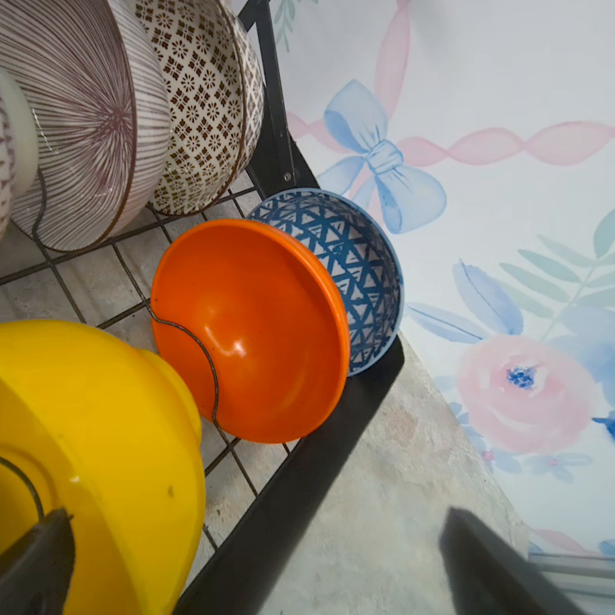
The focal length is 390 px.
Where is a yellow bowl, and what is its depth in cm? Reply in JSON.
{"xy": [93, 454], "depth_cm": 9.3}
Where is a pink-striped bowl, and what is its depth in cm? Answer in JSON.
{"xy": [87, 104], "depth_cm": 20.6}
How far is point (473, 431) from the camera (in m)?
0.459
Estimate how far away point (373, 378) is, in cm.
28.1
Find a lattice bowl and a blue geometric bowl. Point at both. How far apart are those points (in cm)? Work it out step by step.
Lattice bowl: at (202, 98), depth: about 25.0 cm
Blue geometric bowl: at (365, 274), depth: about 27.1 cm
Difference across the image: about 15.1 cm
Depth difference = 27.1 - 25.0 = 2.1 cm
Straight-line distance = sqrt(difference across the image^2 + depth difference^2) = sqrt(15.1^2 + 2.1^2) = 15.2 cm
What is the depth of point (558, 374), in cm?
37.9
